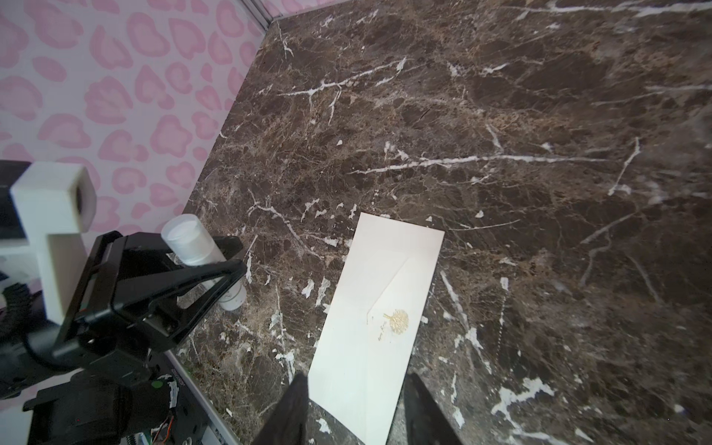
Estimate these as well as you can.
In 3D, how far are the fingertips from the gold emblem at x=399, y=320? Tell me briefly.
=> approx 190 millimeters
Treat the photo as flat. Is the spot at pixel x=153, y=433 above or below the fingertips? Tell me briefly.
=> In the photo, the spot at pixel x=153, y=433 is below the fingertips.
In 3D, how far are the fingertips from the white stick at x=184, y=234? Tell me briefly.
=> Approximately 157 millimeters.
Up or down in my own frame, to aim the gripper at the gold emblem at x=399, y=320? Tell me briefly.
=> Shift down.
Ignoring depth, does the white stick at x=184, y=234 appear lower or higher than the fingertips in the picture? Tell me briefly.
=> The white stick at x=184, y=234 is higher in the picture.
